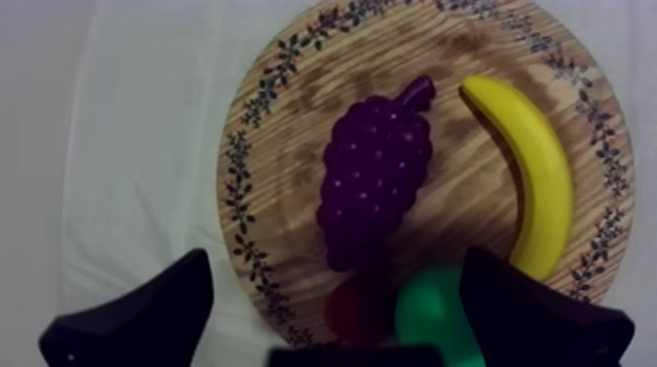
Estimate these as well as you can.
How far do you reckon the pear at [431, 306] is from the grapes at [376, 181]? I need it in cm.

I'd say 8.3 cm.

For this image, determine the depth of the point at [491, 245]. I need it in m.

0.253 m.

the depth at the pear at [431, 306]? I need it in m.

Estimated at 0.212 m.

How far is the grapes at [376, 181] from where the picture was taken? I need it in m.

About 0.228 m from the camera.

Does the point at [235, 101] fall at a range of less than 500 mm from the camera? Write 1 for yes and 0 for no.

1

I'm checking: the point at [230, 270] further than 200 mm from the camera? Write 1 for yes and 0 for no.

1

